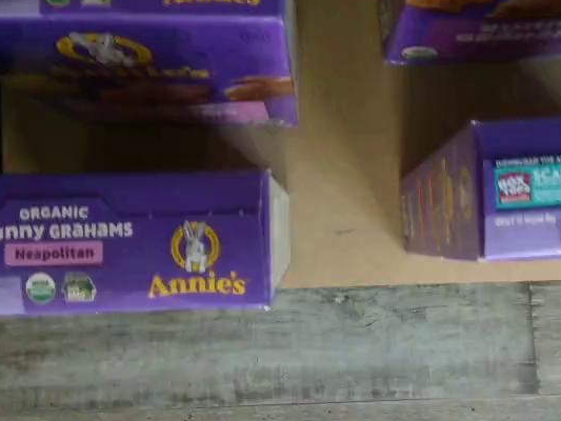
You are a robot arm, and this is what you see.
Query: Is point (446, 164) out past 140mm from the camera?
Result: Yes
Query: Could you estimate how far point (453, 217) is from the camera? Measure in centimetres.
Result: That's 24.0cm.
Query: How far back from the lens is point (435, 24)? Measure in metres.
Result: Maybe 0.329m.
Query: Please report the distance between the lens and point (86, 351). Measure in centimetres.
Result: Somewhere near 48.0cm.
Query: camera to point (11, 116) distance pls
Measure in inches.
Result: Looks like 16.6in.
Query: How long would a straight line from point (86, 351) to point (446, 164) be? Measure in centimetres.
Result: That's roughly 33.6cm.
